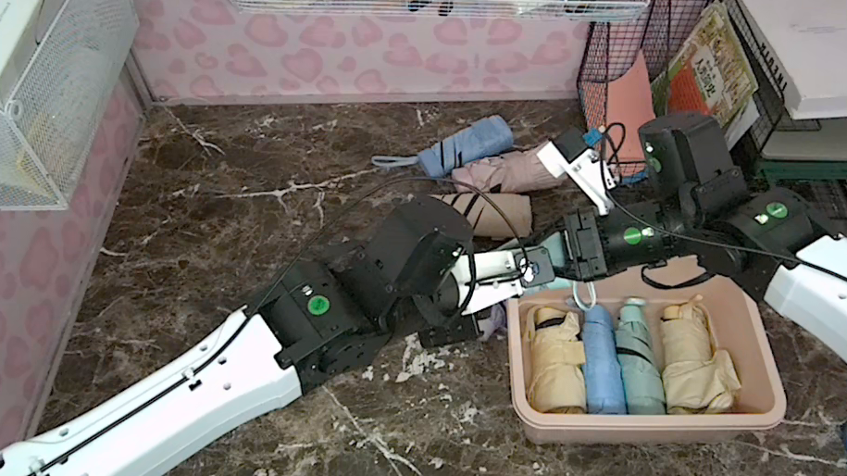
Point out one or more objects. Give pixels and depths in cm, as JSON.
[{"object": "black wire desk organizer", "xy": [842, 166], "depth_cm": 99.2}, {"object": "white paper stack", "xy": [829, 56], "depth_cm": 94.3}]
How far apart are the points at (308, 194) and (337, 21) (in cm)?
29.1
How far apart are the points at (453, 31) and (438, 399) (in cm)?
59.2
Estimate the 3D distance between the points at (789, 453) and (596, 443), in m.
0.236
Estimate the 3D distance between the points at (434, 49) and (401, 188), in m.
0.254
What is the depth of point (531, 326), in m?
0.904
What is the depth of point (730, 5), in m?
1.024
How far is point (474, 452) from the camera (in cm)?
84.9
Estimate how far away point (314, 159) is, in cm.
115.2
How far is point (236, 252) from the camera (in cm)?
103.7
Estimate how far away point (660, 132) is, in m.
0.593
